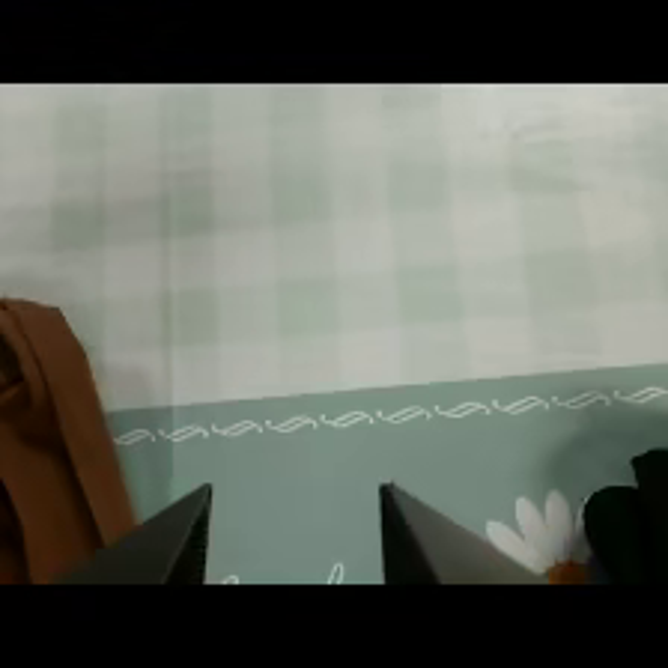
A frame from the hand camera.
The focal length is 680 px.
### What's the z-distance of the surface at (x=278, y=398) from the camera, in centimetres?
44.4 centimetres from the camera.

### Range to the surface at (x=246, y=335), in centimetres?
I'd say 45.9 centimetres.

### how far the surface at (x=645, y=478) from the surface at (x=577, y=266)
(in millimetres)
It comes to 139 millimetres.

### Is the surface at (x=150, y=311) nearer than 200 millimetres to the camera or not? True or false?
False

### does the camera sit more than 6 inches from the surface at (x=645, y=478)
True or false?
True

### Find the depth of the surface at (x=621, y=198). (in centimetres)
It's roughly 44.3 centimetres from the lens.

